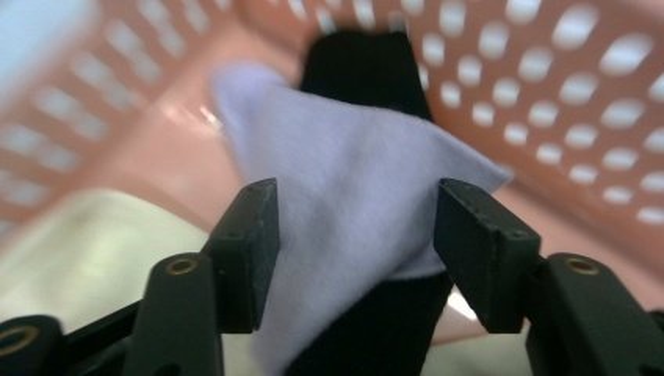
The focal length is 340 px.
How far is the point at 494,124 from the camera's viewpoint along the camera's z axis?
133 mm

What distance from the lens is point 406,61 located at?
0.115 metres

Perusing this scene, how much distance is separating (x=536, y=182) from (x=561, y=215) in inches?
0.71

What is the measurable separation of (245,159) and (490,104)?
9.3cm

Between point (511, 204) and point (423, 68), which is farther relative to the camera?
point (511, 204)

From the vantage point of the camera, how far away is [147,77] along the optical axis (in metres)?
0.132

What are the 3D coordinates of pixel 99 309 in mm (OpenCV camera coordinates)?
(-80, 42, 117)

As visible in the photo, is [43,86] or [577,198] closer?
[43,86]

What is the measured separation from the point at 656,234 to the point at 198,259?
0.550ft

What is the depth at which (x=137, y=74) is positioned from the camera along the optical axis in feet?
0.414

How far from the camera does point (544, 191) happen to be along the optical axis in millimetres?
144

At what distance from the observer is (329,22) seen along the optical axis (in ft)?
0.415

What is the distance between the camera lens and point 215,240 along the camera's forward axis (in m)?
0.069

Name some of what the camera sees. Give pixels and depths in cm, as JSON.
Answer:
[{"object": "black garment", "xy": [364, 71], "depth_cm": 12.1}]

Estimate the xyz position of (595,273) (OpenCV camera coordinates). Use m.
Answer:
(0.049, 0.016, 0.063)

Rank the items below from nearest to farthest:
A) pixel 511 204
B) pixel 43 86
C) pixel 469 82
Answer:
1. pixel 43 86
2. pixel 469 82
3. pixel 511 204

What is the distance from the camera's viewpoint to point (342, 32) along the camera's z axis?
0.401ft

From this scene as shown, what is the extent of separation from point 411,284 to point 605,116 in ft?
0.264
